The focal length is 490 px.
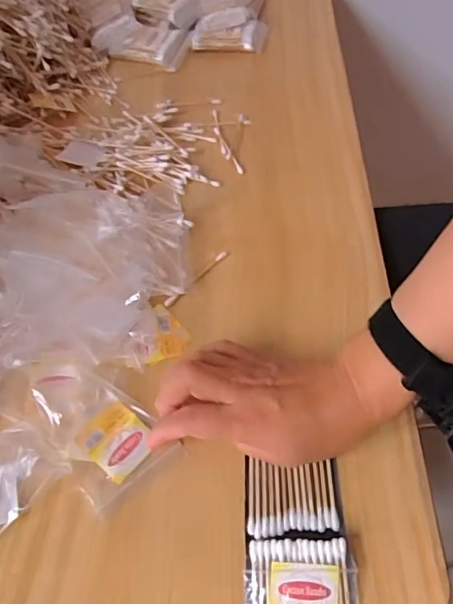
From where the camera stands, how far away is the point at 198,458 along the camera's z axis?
324mm

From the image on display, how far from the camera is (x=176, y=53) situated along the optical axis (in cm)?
61.0

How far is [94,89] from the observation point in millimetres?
583

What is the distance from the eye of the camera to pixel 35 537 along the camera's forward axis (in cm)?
29.9

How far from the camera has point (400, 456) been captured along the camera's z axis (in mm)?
321

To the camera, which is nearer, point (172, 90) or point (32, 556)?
point (32, 556)

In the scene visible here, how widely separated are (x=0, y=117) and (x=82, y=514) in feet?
1.35

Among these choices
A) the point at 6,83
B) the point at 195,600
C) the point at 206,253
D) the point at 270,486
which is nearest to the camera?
the point at 195,600

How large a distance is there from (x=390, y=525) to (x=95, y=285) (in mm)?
269

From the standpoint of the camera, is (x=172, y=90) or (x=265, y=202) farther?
(x=172, y=90)

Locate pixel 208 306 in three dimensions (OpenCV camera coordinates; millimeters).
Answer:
(-14, 6, 392)

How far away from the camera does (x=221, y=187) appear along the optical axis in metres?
0.48

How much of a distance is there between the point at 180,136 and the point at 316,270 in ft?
0.71

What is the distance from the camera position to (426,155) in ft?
2.79

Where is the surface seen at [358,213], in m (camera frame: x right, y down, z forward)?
(0.125, -0.081, 0.464)

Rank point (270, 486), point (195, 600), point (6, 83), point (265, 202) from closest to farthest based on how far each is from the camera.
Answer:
point (195, 600) → point (270, 486) → point (265, 202) → point (6, 83)

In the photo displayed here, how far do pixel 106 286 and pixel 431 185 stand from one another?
0.69m

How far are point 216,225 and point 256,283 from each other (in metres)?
0.07

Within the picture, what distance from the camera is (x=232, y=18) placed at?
61.4cm

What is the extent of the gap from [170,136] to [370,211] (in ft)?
0.72

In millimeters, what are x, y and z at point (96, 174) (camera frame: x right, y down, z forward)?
(-124, -120, 486)

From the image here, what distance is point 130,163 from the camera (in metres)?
0.49

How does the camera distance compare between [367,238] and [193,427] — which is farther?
[367,238]
